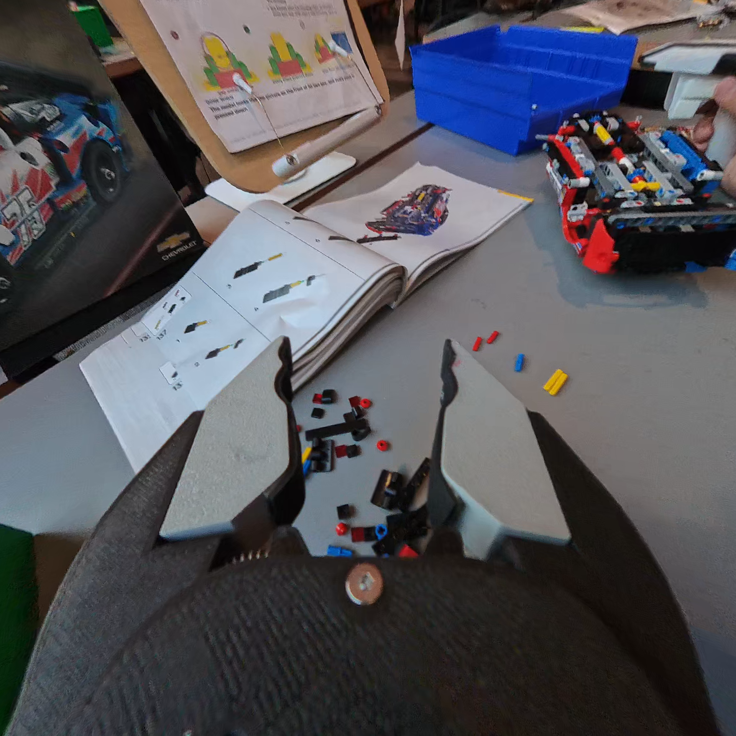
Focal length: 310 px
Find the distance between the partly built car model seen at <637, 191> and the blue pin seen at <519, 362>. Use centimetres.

about 21 cm

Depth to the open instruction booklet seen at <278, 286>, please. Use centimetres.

about 29 cm

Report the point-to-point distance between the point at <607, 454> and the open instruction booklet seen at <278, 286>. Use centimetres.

about 29 cm

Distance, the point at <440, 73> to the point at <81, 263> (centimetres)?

about 61 cm

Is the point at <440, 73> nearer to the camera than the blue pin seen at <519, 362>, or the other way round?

the blue pin seen at <519, 362>

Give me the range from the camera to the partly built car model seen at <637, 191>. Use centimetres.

about 29 cm

